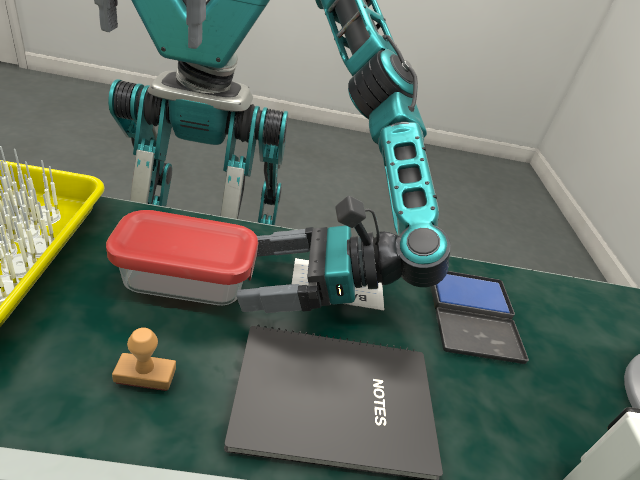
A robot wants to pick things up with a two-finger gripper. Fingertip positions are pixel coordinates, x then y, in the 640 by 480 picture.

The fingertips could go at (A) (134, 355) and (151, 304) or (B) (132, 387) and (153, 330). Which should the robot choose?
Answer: B

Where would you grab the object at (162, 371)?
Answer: [[110, 346], [176, 367]]

